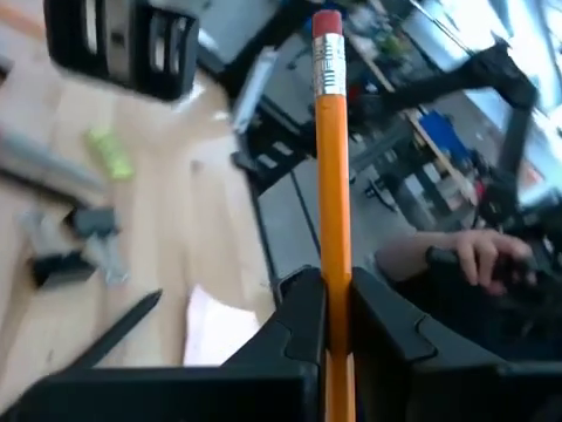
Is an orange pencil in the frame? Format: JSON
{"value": true}
